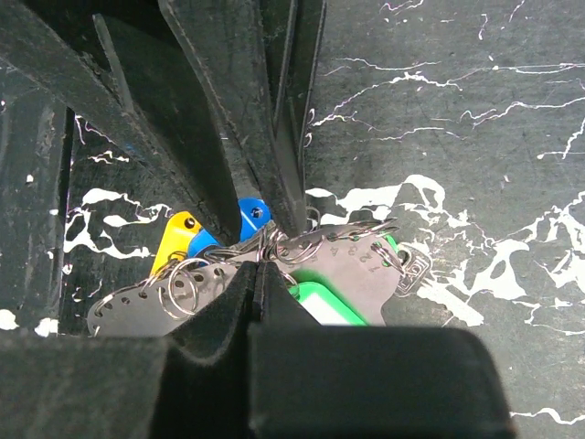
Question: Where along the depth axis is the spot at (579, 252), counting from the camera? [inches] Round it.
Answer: 7 in

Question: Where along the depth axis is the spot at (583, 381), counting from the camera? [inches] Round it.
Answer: 7 in

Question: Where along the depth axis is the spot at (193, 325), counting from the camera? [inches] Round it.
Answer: 3 in

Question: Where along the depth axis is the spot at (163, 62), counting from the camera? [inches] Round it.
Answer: 4 in

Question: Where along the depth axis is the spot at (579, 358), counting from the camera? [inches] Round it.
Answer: 7 in

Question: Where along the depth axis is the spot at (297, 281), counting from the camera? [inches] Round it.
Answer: 6 in

